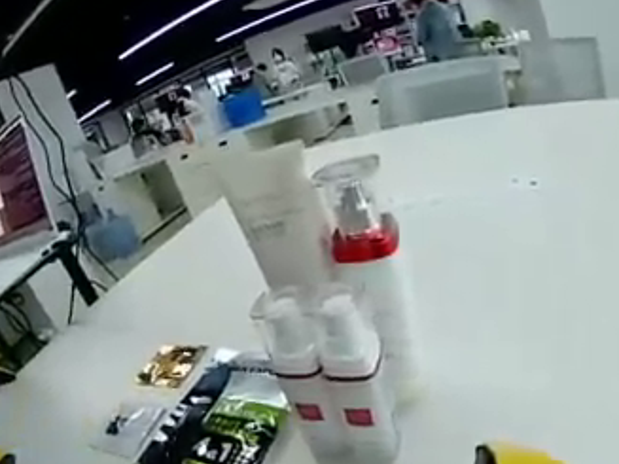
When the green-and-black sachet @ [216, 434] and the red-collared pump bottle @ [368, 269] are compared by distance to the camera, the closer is the red-collared pump bottle.
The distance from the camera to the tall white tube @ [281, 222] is 23 centimeters.
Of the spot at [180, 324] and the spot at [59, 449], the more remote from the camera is the spot at [180, 324].
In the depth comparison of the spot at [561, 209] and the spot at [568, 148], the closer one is the spot at [561, 209].
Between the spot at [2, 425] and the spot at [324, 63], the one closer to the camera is the spot at [2, 425].
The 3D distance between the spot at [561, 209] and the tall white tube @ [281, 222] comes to 38 centimeters.
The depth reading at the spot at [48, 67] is 360 centimeters.
